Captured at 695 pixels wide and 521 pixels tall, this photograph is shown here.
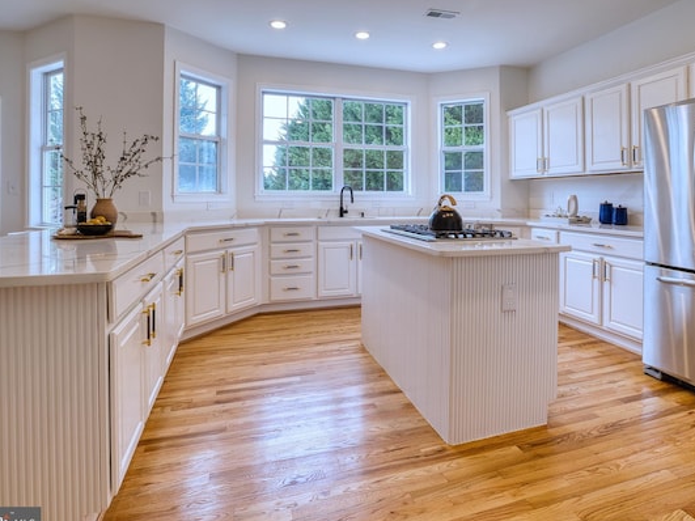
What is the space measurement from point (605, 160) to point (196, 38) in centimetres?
373

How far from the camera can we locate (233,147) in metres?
4.78

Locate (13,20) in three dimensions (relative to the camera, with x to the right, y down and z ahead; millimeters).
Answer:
(-2803, -2023, 4034)

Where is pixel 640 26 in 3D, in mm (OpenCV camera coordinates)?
(2431, -1937, 3724)

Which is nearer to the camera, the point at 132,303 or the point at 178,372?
the point at 132,303

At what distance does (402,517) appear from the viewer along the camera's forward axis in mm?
1602

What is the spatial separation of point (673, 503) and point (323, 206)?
13.5 ft

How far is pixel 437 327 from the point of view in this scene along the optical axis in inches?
82.9

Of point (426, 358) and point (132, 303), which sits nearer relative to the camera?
point (132, 303)

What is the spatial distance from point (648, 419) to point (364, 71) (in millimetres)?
4331

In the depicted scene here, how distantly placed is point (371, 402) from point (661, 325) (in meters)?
1.80

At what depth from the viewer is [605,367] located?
2996 millimetres

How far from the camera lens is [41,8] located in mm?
3783

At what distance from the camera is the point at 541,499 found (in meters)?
1.67

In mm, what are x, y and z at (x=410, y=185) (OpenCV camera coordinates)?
(751, -894, 5476)

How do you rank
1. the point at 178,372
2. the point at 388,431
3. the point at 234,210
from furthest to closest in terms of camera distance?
1. the point at 234,210
2. the point at 178,372
3. the point at 388,431

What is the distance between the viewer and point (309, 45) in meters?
4.46

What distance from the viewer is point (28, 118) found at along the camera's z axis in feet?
14.1

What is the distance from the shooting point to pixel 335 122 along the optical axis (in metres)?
5.24

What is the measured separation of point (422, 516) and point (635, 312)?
2.40m

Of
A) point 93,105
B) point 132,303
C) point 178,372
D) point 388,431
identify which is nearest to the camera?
point 132,303

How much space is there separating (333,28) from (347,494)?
12.0 feet

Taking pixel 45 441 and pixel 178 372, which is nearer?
pixel 45 441
